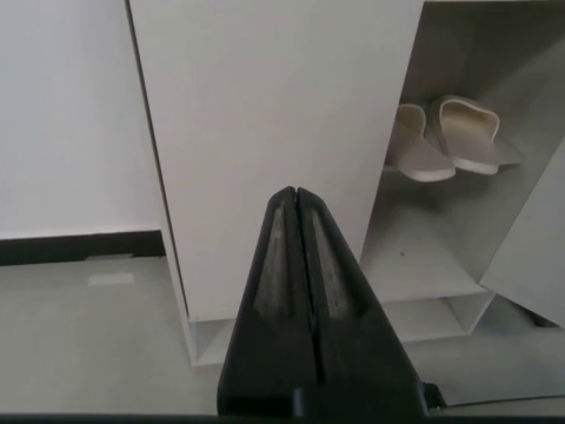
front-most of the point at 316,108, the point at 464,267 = The point at 316,108
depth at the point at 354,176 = 448 mm
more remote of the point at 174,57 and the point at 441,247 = The point at 441,247
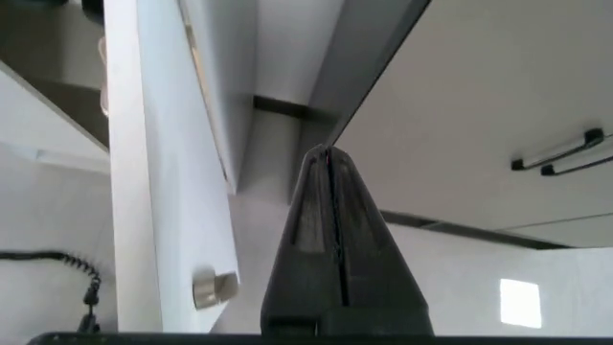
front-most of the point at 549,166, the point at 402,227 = The point at 549,166
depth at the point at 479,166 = 506 mm
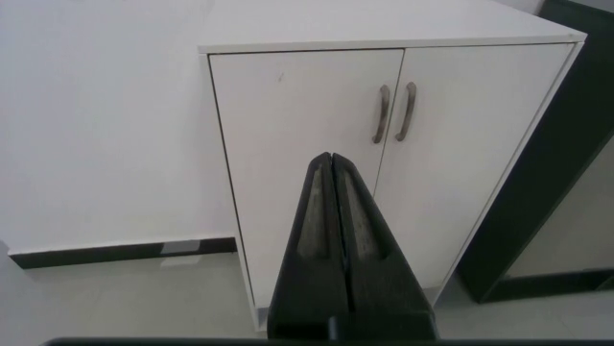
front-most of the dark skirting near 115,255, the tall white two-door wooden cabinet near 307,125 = The tall white two-door wooden cabinet
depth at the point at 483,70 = 445 mm
